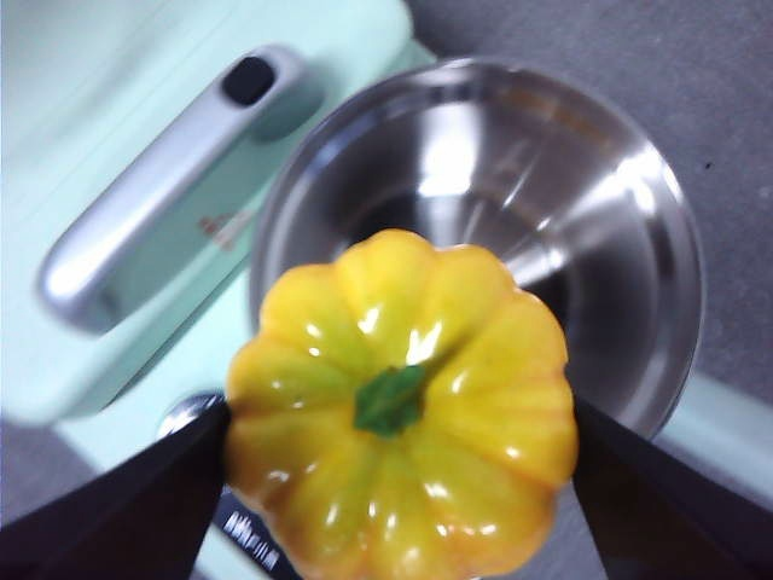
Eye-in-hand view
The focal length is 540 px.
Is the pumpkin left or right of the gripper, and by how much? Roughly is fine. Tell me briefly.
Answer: Something like 1 mm right.
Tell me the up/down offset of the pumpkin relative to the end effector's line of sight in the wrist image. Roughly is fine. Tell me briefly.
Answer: It's 9 mm up.
